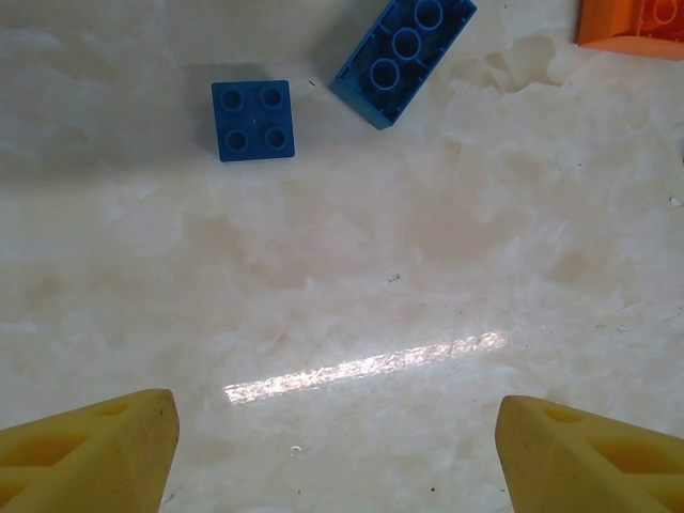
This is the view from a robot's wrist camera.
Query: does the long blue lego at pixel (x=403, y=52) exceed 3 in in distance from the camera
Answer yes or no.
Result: Yes.
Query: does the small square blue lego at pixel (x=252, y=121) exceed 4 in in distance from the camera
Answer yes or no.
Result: Yes.
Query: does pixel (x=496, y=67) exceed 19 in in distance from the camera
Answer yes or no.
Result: No.
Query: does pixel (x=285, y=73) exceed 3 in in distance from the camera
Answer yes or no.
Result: Yes.
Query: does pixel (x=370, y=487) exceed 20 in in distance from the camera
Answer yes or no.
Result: No.
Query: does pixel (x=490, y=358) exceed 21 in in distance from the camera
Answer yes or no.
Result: No.
